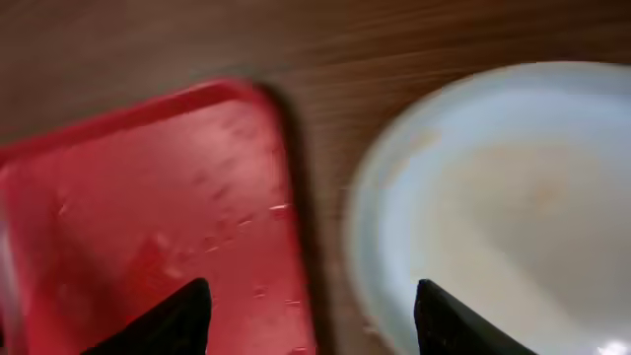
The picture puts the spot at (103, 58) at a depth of 29.2 centimetres.
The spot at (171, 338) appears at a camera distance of 7.0 centimetres.
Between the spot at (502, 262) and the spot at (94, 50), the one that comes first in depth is the spot at (502, 262).
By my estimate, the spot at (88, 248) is 31.9 centimetres from the camera.
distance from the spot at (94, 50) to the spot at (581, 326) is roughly 42.2 centimetres
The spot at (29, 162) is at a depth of 34.0 centimetres.
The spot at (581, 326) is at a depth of 17.5 centimetres.
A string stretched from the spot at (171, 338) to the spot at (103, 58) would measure 31.0 centimetres.
